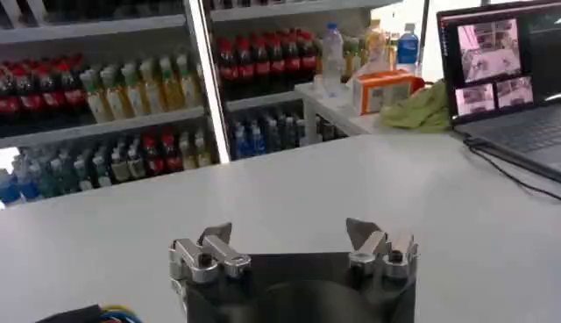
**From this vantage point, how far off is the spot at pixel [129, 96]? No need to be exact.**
Around 46 inches

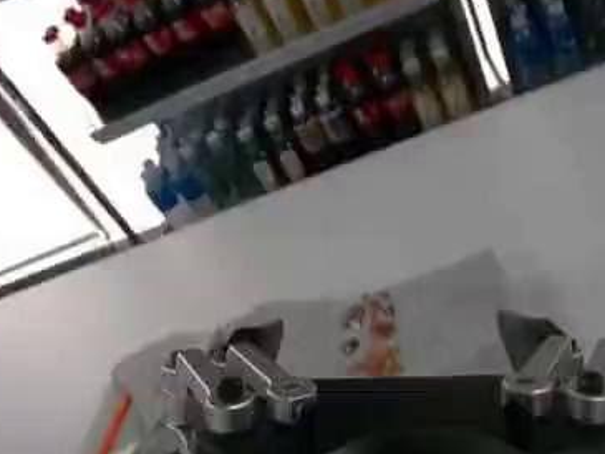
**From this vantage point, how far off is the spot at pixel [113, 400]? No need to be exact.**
Around 17 inches

